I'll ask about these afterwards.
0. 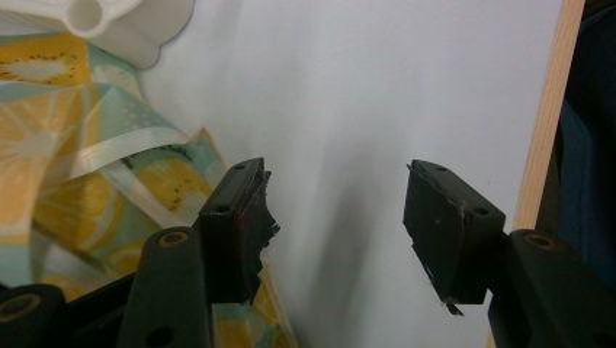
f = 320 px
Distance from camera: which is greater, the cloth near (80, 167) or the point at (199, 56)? the point at (199, 56)
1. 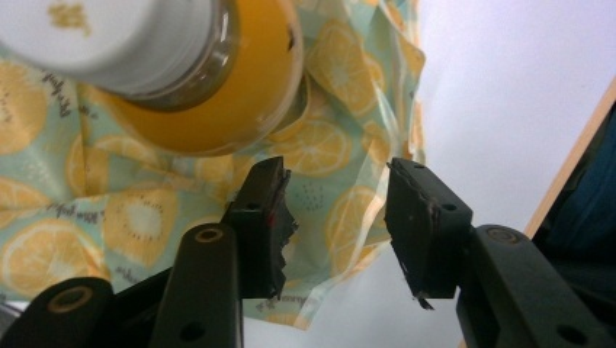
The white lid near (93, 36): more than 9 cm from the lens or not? no
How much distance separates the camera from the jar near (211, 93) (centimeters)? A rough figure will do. 7 cm
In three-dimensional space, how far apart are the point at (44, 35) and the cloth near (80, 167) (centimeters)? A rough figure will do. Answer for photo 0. 8 cm
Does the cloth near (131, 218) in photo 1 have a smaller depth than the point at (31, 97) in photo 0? no
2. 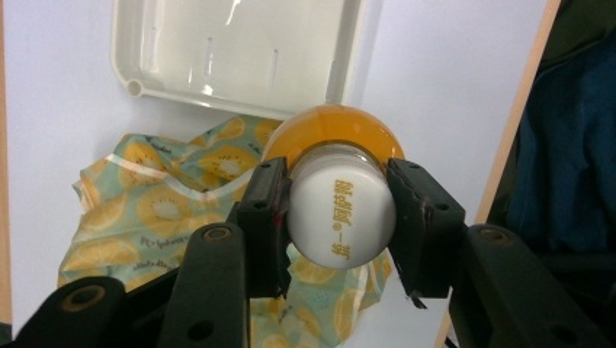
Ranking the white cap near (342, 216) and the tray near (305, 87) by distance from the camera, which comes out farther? the tray
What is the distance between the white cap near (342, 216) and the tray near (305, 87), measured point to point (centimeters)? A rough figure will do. 23 cm
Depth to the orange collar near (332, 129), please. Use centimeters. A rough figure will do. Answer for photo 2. 12 cm
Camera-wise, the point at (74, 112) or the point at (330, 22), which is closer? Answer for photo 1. the point at (330, 22)
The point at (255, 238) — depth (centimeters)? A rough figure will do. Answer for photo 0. 9 cm
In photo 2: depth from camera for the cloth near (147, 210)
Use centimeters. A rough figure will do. 25 cm
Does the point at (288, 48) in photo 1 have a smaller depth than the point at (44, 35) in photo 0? yes
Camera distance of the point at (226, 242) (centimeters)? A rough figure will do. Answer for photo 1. 7 cm
